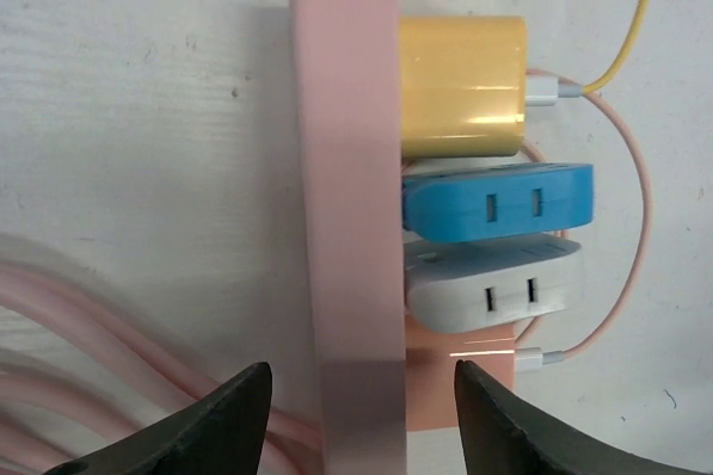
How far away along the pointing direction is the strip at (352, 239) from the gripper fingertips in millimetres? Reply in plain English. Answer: 15 mm ahead.
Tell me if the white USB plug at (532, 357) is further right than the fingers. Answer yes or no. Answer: Yes.
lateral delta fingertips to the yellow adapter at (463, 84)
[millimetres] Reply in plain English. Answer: Close to 30 mm to the right.
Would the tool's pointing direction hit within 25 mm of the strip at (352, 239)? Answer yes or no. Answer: No.
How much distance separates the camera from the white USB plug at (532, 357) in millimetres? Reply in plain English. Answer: It's about 178 mm away.
